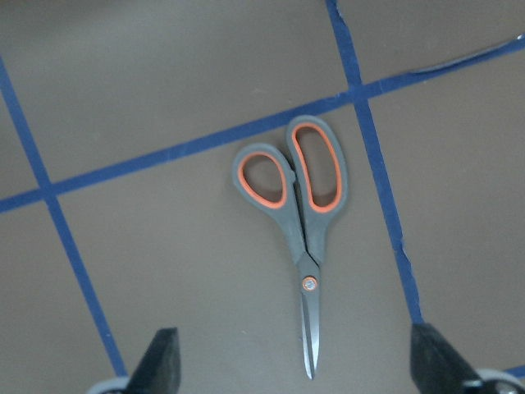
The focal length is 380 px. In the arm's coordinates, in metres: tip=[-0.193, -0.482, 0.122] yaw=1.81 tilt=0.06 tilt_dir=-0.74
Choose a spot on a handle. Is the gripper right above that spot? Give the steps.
Handle: at (317, 217)
Where the gripper would land: (290, 254)
Offset right in the picture ≈ 0.019 m
Offset up in the picture ≈ 0.029 m
Picture right, in the arm's axes = (cos(yaw), sin(yaw)) = (cos(1.81), sin(1.81)) = (-0.237, 0.972)
Picture up, in the arm's axes = (-sin(yaw), cos(yaw)) = (-0.972, -0.237)
Move = offset right × picture right + offset up × picture up = 0.019 × (-0.237, 0.972) + 0.029 × (-0.972, -0.237) = (-0.033, 0.012) m
Target = tip + move = (-0.193, -0.482) + (-0.033, 0.012) = (-0.226, -0.470) m
Distance to move = √((-0.033)² + 0.012²) = 0.035 m
Lined up (within 0.02 m)? 0.035 ≥ 0.02, so no
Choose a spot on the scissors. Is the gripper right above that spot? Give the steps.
Scissors: at (305, 229)
Where the gripper would land: (290, 254)
Offset right in the picture ≈ 0.011 m
Offset up in the picture ≈ 0.020 m
Picture right, in the arm's axes = (cos(yaw), sin(yaw)) = (cos(1.81), sin(1.81)) = (-0.237, 0.972)
Picture up, in the arm's axes = (-sin(yaw), cos(yaw)) = (-0.972, -0.237)
Move = offset right × picture right + offset up × picture up = 0.011 × (-0.237, 0.972) + 0.020 × (-0.972, -0.237) = (-0.022, 0.006) m
Target = tip + move = (-0.193, -0.482) + (-0.022, 0.006) = (-0.215, -0.476) m
Distance to move = √((-0.022)² + 0.006²) = 0.023 m
Lined up (within 0.02 m)? 0.023 ≥ 0.02, so no
